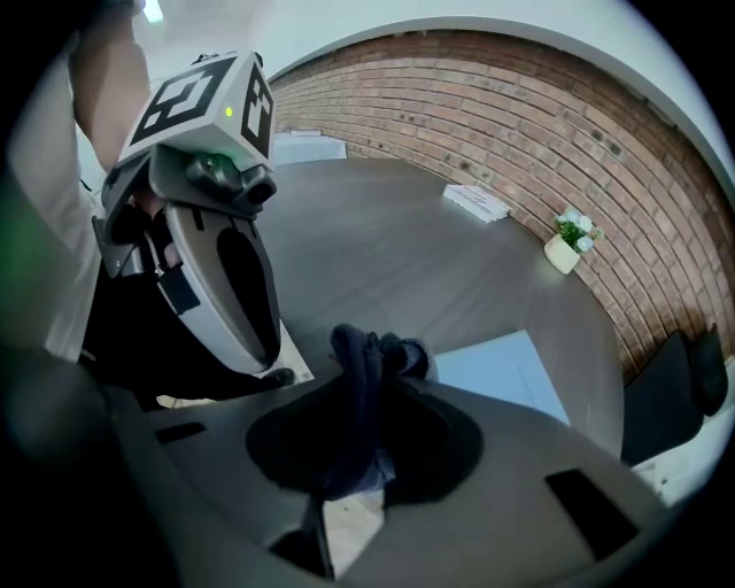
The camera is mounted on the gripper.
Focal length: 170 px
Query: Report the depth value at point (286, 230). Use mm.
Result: 255
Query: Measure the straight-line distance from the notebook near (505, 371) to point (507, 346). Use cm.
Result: 3.5
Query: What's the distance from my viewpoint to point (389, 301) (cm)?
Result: 19.9
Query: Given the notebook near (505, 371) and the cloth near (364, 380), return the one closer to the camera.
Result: cloth
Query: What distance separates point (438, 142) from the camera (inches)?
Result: 23.1
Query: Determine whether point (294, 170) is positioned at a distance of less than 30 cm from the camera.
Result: no
